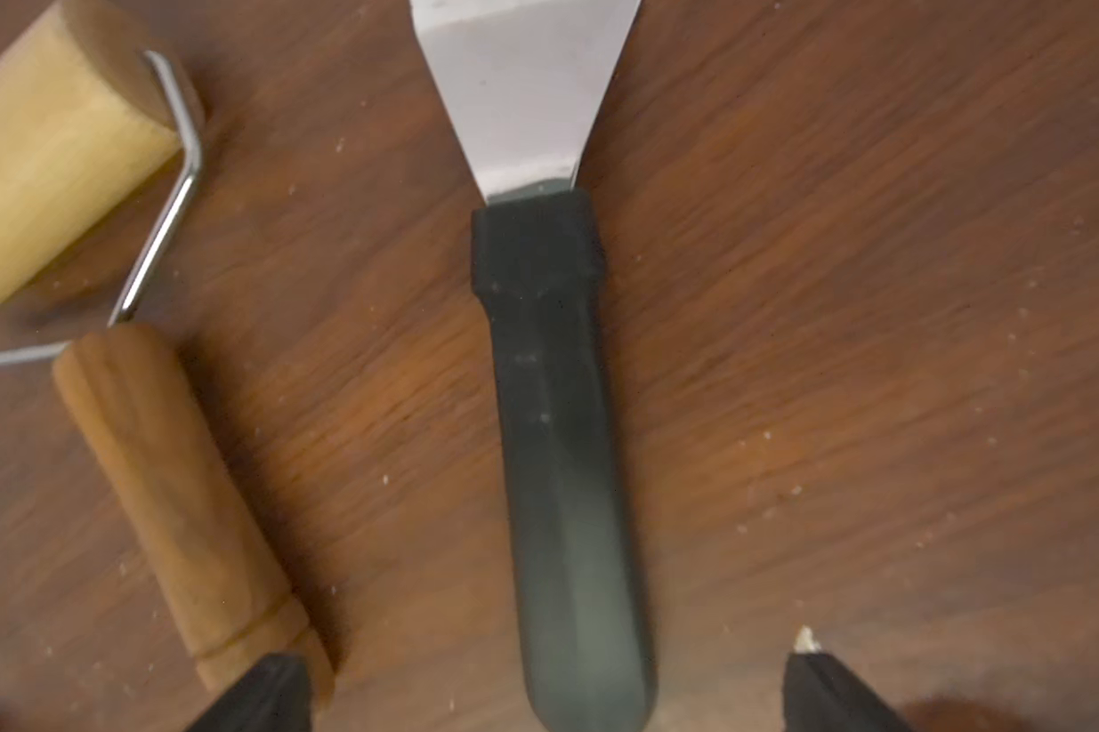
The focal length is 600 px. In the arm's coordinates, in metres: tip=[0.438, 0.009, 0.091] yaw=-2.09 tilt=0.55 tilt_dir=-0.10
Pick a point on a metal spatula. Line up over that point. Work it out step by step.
Metal spatula: at (561, 457)
Where the gripper would land: (556, 578)
Error right in the image ~ 0.002 m
Error up in the image ~ 0.027 m
Image right, in the arm's axes = (cos(yaw), sin(yaw)) = (cos(-2.09), sin(-2.09)) = (-0.496, -0.868)
Image up, in the arm's axes = (-sin(yaw), cos(yaw)) = (0.868, -0.496)
Move = error right * image right + error up * image up = 0.002 * (-0.496, -0.868) + 0.027 * (0.868, -0.496) = (0.022, -0.015) m
Goal = tip + move = (0.438, 0.009) + (0.022, -0.015) = (0.460, -0.006) m
Length of the move = sqrt(0.022**2 + (-0.015)**2) = 0.027 m
Already lined up (within 0.02 m)? 0.027 >= 0.02, so no
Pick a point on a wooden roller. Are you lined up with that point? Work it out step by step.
Wooden roller: at (25, 162)
Where the gripper would land: (556, 578)
Error right in the image ~ -0.138 m
Error up in the image ~ 0.096 m
Image right, in the arm's axes = (cos(yaw), sin(yaw)) = (cos(-2.09), sin(-2.09)) = (-0.496, -0.868)
Image up, in the arm's axes = (-sin(yaw), cos(yaw)) = (0.868, -0.496)
Move = error right * image right + error up * image up = -0.138 * (-0.496, -0.868) + 0.096 * (0.868, -0.496) = (0.152, 0.072) m
Goal = tip + move = (0.438, 0.009) + (0.152, 0.072) = (0.590, 0.081) m
Length of the move = sqrt(0.152**2 + 0.072**2) = 0.168 m
Lined up (within 0.02 m)? 0.168 >= 0.02, so no
